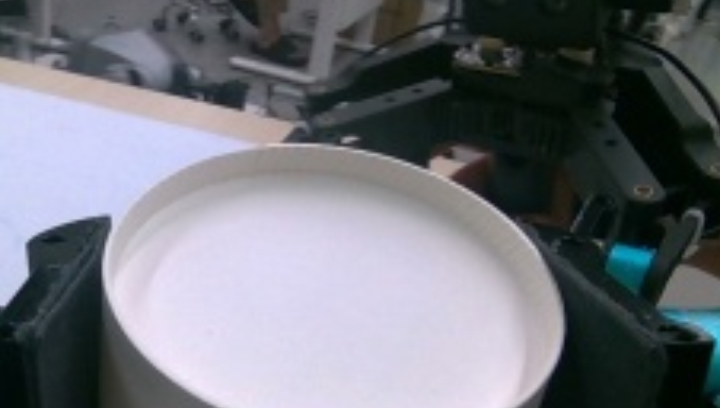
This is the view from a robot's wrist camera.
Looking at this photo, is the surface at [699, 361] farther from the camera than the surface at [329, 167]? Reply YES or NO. NO.
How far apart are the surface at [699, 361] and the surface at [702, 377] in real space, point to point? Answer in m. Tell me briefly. Approximately 0.002 m.
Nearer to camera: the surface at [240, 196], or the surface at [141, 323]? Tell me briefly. The surface at [141, 323], I think.
